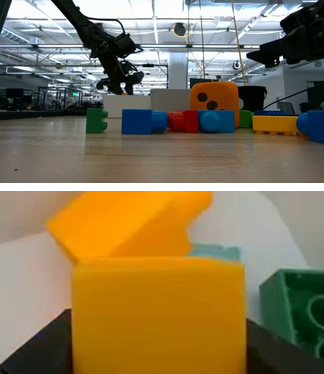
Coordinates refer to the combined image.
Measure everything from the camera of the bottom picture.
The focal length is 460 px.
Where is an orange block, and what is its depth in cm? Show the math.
Pixel: (132, 210)
Edges: (58, 211), (211, 201)
Apparent size = √((211 − 58)² + (211 − 201)²) = 153 px
Actual size ≈ 5.8 cm
Distance = focal length × actual size ÷ apparent size = 460 × 5.8 ÷ 153 = 17.4 cm
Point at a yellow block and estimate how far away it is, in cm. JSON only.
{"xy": [157, 345], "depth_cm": 8.4}
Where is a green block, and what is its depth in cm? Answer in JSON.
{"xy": [321, 317], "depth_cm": 16.9}
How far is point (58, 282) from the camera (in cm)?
18.8
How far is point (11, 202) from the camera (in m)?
0.172
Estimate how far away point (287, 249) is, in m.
0.196
